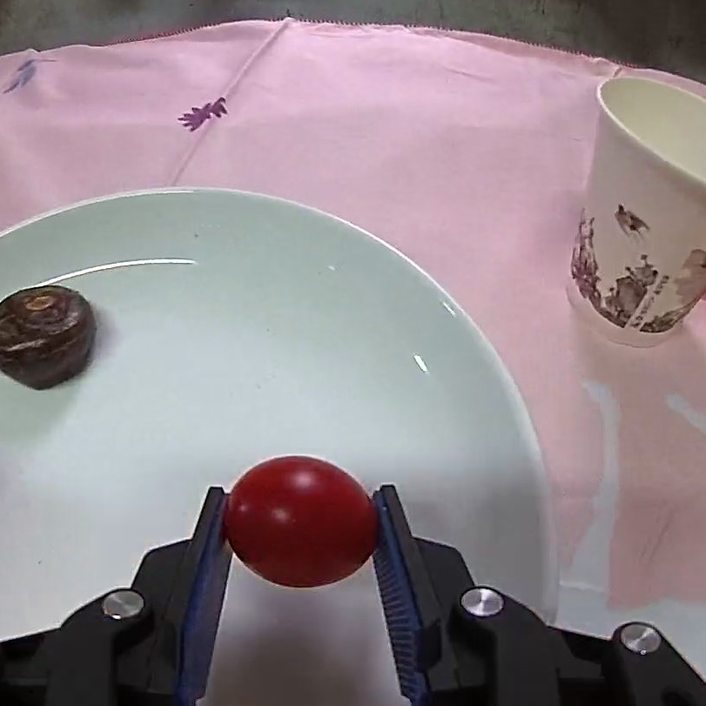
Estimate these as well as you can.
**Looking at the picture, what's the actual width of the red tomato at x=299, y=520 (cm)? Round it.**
3 cm

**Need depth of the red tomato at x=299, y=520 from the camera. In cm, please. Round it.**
10 cm

